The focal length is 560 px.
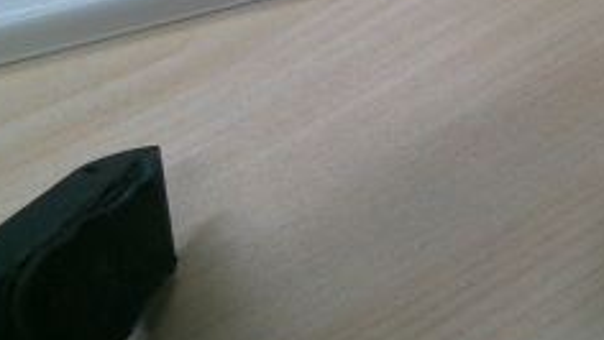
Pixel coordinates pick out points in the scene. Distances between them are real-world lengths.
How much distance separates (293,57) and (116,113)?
1.50 inches

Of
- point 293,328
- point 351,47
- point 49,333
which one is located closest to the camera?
point 49,333

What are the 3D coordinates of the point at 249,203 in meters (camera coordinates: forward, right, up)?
(0.109, -0.010, -0.006)

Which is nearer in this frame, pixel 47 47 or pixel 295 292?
pixel 295 292

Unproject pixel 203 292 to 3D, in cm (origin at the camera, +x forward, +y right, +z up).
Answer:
(10.4, -1.7, -2.2)

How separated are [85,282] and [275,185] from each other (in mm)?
45

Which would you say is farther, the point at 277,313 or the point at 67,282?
the point at 277,313

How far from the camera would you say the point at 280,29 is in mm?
124

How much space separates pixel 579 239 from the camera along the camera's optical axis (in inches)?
3.82

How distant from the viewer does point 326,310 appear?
99 mm

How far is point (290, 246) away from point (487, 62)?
5.6 centimetres

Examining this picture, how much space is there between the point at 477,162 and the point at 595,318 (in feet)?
0.115

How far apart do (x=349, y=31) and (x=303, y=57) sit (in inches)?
0.47

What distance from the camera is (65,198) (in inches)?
2.99

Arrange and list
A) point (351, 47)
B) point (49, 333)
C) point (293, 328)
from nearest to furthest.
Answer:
point (49, 333), point (293, 328), point (351, 47)

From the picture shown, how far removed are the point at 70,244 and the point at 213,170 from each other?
46 millimetres

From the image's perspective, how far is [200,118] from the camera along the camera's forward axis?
0.118 m

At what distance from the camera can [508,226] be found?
3.93 inches

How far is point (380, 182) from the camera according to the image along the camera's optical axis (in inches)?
4.20

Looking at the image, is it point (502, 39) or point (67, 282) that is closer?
point (67, 282)

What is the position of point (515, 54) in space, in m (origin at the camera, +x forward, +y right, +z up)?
(0.114, 0.046, 0.025)

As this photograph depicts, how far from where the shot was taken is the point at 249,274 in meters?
0.104

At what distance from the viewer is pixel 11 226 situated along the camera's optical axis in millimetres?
71
